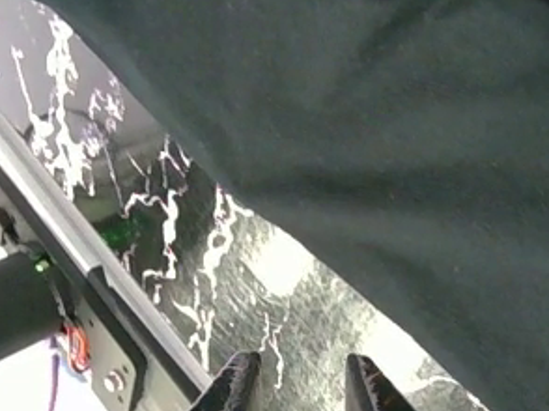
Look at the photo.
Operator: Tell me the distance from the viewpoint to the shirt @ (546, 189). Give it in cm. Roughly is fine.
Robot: 19
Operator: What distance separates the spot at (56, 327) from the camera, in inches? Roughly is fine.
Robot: 20
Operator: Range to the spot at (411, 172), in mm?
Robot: 227
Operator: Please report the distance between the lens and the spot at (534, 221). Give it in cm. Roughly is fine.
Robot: 20
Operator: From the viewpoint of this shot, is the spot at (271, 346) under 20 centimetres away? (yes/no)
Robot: No.
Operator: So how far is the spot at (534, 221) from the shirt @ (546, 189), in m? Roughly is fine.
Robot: 0.01
